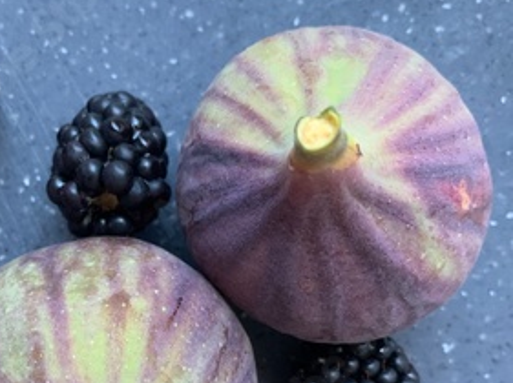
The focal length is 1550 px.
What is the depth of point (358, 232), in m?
0.24
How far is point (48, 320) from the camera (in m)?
0.24
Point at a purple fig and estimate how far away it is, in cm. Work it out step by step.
Location: (333, 185)
Edges: (241, 53), (428, 312)
Size in the image = √((428 - 241)² + (312 - 53)²) = 319 px
Actual size ≈ 5.0 cm
Depth = focal length · actual size / size in the image = 1550 · 5.0 / 319 = 24.3 cm
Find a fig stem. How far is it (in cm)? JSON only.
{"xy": [322, 143], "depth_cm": 22.8}
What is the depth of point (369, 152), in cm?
23.8
